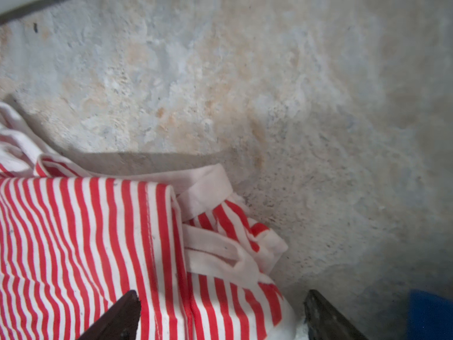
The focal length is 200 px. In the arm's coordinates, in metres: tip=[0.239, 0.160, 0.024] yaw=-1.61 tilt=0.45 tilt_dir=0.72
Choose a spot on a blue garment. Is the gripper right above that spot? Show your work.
Blue garment: pixel (447, 326)
Going straight down, the gripper lands at: (215, 302)
Error right in the image ≈ 0.083 m
Error up in the image ≈ 0.012 m (measured parallel to the ground, though from here the point appears below the landing spot)
Image right, in the arm's axes = (cos(yaw), sin(yaw)) = (cos(-1.61), sin(-1.61)) = (-0.039, -0.999)
Image up, in the arm's axes = (-sin(yaw), cos(yaw)) = (0.999, -0.039)
Move = error right × image right + error up × image up = 0.083 × (-0.039, -0.999) + 0.012 × (0.999, -0.039) = (0.009, -0.083) m
New position = tip + move = (0.239, 0.160) + (0.009, -0.083) = (0.248, 0.077) m
Distance to move = √(0.009² + (-0.083)²) = 0.083 m
Lined up (within 0.02 m)? 0.083 ≥ 0.02, so no
